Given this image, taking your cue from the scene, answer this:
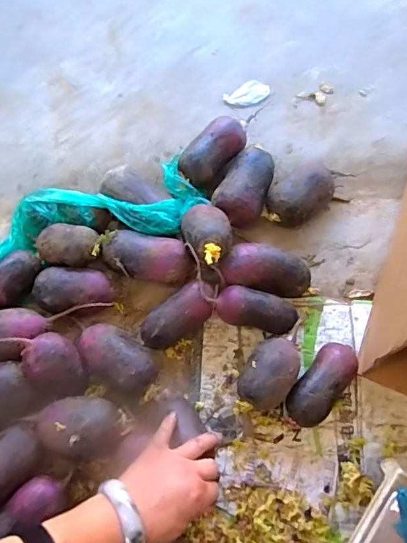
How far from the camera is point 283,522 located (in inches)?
21.38

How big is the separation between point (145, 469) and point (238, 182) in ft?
1.258

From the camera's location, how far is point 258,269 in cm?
59.3

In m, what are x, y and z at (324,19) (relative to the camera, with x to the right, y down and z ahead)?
(0.218, -0.456, 0.801)

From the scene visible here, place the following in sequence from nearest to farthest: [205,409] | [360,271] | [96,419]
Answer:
[96,419], [205,409], [360,271]

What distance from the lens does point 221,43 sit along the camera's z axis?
2.564 ft

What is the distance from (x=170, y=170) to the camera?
26.13 inches

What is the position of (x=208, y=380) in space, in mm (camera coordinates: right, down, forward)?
(7, 142, 601)

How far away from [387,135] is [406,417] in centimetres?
44.1

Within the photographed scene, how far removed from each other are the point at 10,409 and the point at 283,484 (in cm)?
34.0

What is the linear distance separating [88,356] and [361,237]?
42.2cm

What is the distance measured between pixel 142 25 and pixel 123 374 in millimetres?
613

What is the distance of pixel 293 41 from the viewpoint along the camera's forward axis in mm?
782

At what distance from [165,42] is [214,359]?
55.0 centimetres

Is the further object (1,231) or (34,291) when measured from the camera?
(1,231)

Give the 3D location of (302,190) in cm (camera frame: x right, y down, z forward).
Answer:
(14.2, -11.6, 64.0)

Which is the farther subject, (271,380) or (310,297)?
(310,297)

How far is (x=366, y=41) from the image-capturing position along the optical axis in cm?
79.0

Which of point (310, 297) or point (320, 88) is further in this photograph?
point (320, 88)

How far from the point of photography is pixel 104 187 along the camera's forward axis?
0.636m

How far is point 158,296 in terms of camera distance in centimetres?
64.1

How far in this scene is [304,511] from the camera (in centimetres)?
54.8

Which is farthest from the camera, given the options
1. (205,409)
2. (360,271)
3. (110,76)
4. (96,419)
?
(110,76)
